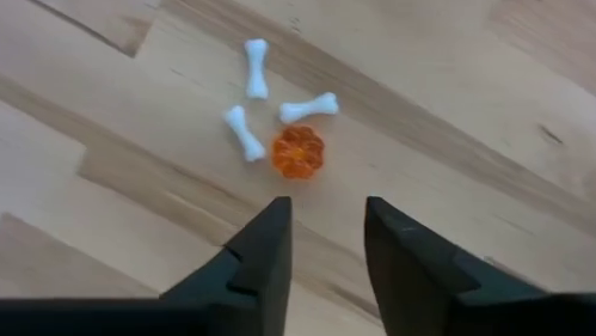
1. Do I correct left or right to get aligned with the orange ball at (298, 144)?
left
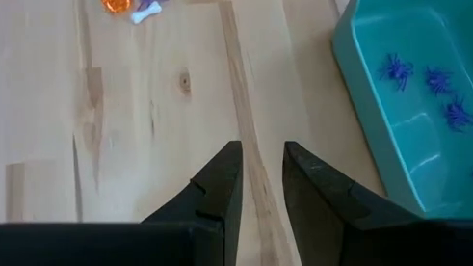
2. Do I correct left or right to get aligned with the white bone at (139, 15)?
left
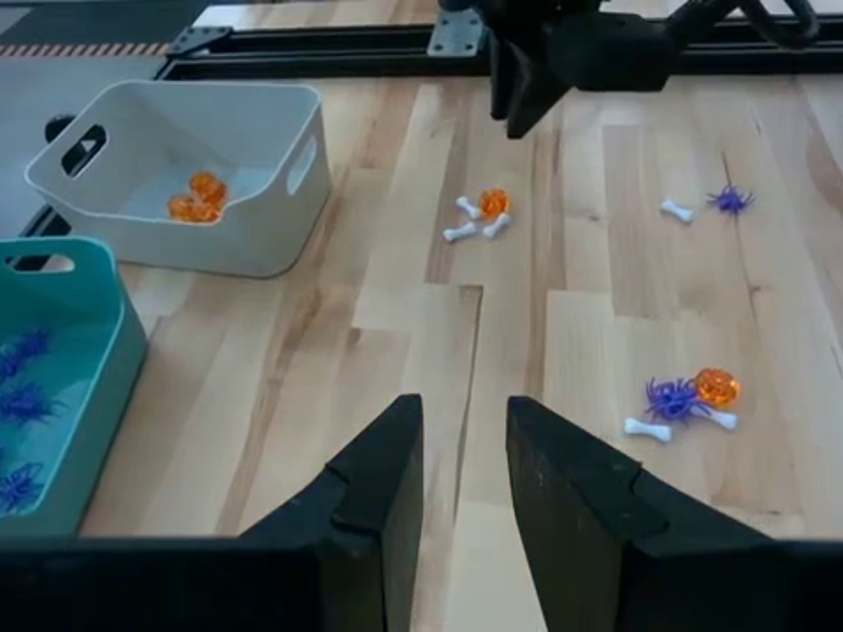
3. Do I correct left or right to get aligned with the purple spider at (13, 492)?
left
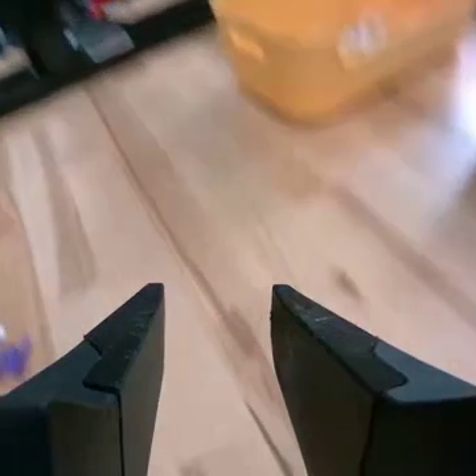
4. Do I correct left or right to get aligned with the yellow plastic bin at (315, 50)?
right
